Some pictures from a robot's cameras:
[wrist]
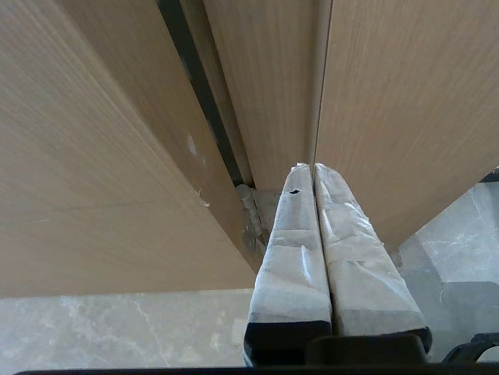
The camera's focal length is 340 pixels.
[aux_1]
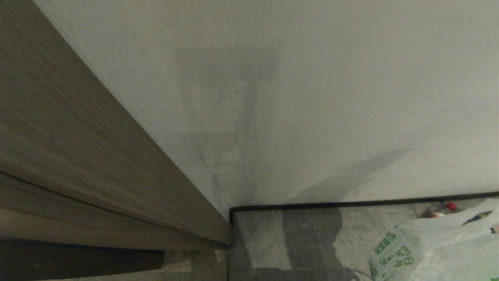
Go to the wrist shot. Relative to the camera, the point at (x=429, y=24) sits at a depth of 15.6cm.
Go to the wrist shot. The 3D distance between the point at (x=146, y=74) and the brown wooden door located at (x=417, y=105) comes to 16.7cm.
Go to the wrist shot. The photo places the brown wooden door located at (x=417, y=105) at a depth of 21.3cm.
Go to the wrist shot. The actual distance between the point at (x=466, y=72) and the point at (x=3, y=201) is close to 28.9cm.
